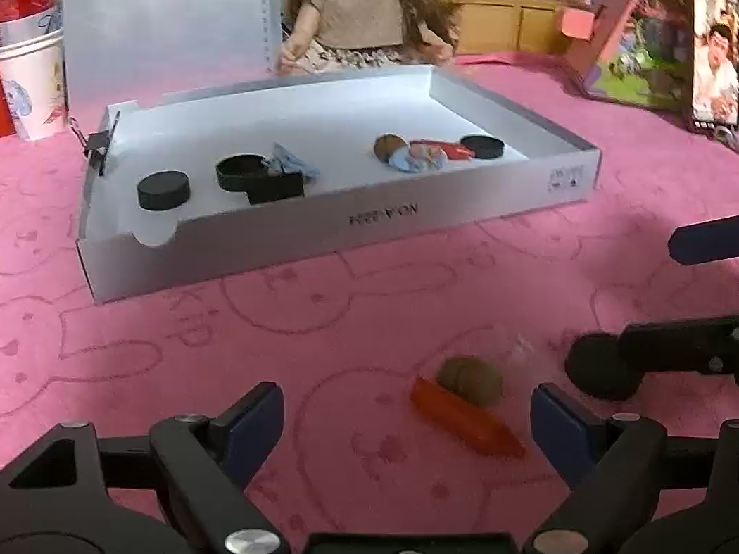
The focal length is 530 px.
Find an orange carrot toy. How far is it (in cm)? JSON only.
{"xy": [477, 429], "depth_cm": 16.8}
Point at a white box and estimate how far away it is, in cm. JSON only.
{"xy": [329, 120], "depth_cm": 41.3}
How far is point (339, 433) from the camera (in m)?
0.174
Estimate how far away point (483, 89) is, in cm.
41.8
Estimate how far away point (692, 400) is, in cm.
19.2
